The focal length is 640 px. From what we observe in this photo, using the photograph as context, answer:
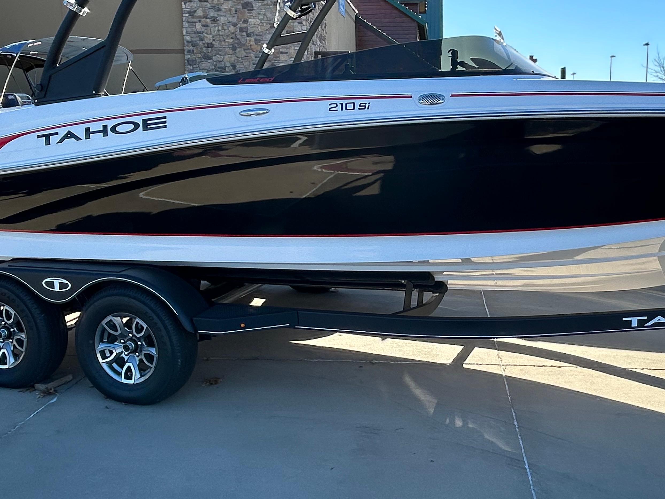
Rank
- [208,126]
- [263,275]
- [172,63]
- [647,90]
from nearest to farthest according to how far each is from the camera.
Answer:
[647,90]
[208,126]
[263,275]
[172,63]

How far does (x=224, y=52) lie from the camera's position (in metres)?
13.2

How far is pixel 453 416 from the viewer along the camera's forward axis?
133 inches

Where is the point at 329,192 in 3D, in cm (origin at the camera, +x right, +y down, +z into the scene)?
(-1, -29, 323)

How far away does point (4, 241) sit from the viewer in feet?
13.3

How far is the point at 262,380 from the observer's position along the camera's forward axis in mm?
3989

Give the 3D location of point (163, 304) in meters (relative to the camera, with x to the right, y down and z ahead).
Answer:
(-0.89, 0.29, 3.59)

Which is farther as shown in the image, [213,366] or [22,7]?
[22,7]

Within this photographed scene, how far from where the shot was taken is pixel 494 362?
4110 millimetres

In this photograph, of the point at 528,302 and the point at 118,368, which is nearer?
the point at 118,368

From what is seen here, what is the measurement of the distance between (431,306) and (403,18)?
17369 mm

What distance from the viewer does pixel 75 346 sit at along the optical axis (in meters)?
4.11

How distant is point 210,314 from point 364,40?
56.9ft

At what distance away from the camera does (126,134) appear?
11.2ft

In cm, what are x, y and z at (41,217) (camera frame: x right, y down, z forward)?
(-164, -19, 387)

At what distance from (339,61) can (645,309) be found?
203 cm

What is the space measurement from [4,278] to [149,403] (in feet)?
3.74

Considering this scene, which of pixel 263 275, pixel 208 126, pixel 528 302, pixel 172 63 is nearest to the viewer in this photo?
pixel 208 126

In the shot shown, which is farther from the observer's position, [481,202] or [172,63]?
[172,63]

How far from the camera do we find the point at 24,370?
3.97 metres

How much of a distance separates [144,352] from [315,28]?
107 inches

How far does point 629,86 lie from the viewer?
278 cm

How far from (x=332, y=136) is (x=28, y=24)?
45.3 feet
